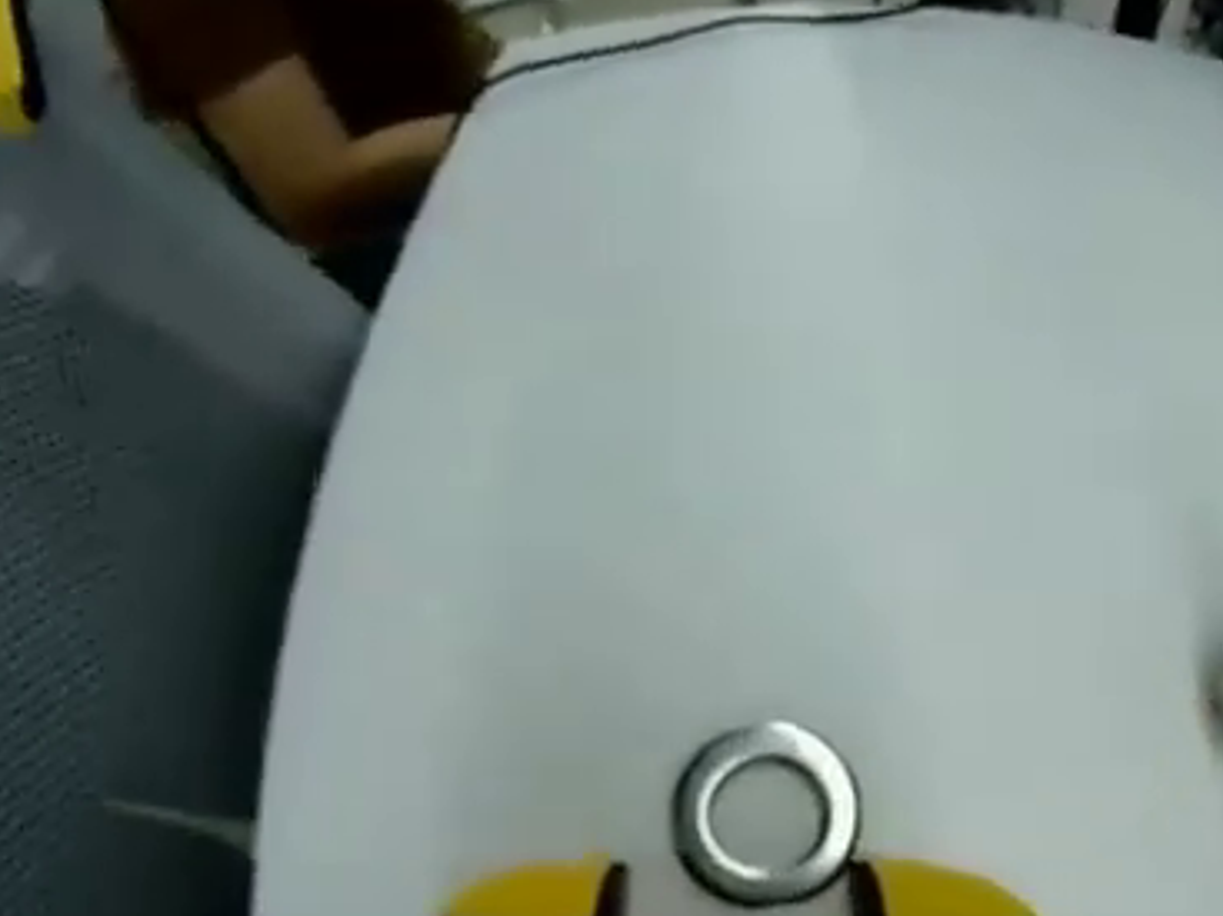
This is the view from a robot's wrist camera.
grip width for the washer @ (738, 881) ... 0.035 meters.
the washer @ (738, 881) z-depth ... 0.122 meters.
